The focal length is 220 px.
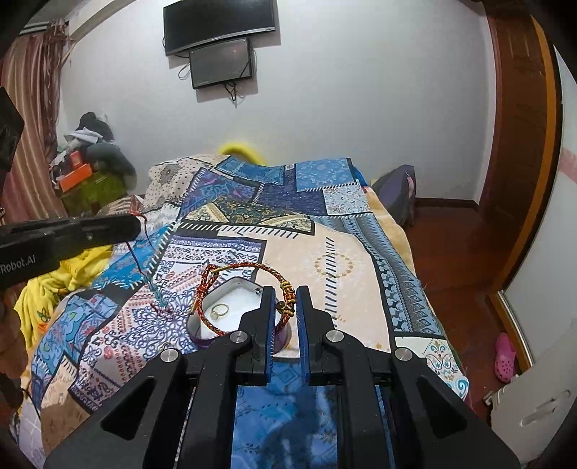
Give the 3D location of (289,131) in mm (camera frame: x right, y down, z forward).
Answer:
(51, -691, 1328)

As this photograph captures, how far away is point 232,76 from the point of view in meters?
1.058

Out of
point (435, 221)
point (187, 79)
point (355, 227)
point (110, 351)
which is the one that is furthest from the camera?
point (435, 221)

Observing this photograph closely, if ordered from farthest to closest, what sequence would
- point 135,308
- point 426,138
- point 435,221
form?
point 435,221
point 426,138
point 135,308

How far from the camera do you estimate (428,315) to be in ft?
0.749

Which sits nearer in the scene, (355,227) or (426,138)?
(355,227)

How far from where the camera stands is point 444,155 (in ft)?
4.237

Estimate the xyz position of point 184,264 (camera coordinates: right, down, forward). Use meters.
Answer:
(-0.152, 0.040, 0.327)

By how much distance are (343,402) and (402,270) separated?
12.27 inches

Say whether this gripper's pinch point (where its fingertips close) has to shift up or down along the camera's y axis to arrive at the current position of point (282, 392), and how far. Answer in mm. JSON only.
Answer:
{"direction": "down", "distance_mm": 94}

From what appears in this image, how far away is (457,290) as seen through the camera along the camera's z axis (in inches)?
35.57

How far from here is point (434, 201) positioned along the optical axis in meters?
1.531

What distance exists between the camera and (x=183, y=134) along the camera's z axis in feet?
4.422

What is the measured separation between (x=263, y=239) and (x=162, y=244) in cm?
18.0

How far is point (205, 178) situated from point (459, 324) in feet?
4.041

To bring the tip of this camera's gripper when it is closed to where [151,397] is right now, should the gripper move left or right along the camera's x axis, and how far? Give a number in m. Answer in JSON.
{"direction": "left", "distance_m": 0.038}

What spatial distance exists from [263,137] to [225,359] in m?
1.480

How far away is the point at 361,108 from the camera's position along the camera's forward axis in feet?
3.913

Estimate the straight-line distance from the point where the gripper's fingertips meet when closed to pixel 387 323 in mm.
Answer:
152

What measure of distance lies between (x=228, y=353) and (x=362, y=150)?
1.555m

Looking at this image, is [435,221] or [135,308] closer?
[135,308]

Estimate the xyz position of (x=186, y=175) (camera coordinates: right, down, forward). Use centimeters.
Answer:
(-29.3, -19.7, 63.2)

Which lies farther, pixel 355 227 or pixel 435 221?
pixel 435 221

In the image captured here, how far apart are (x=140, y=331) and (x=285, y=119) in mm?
1393

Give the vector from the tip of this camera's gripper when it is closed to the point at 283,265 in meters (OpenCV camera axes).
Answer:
(0.003, 0.002, 0.190)

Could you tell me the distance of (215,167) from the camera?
74.6 centimetres

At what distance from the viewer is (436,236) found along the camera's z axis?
127.5 centimetres
